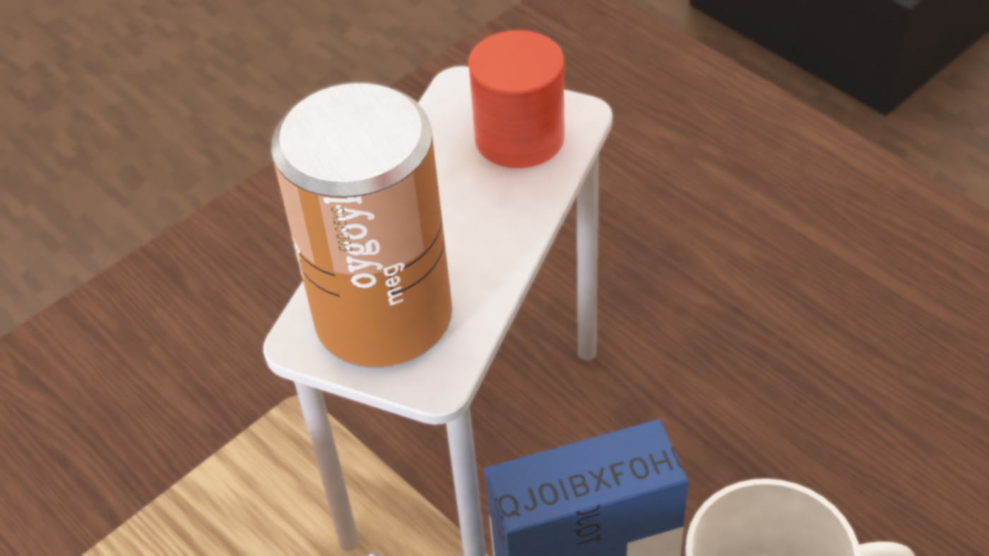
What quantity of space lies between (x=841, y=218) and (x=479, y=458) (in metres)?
0.314

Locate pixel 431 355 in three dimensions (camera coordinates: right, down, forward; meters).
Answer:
(-0.029, 0.036, 0.630)

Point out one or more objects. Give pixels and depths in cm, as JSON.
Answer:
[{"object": "can", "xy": [366, 222], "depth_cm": 54.7}]

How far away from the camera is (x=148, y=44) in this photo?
2.537m

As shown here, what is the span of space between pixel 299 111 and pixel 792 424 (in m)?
0.413

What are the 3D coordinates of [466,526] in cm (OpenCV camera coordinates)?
(-1.5, 13.0, 71.1)

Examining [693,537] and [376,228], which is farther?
[693,537]

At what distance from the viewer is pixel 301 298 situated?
2.154 ft

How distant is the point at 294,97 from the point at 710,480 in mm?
1737

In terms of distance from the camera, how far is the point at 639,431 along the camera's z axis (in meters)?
0.628

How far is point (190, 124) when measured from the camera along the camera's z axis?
93.97 inches

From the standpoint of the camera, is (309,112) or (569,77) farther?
(569,77)

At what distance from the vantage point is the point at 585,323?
84.7 centimetres

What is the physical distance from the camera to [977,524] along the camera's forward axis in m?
0.785

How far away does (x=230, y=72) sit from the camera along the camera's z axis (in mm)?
2473

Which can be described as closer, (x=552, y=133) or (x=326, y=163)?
(x=326, y=163)

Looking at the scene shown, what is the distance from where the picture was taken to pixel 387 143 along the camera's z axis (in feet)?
1.795

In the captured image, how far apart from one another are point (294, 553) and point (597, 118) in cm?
30.9
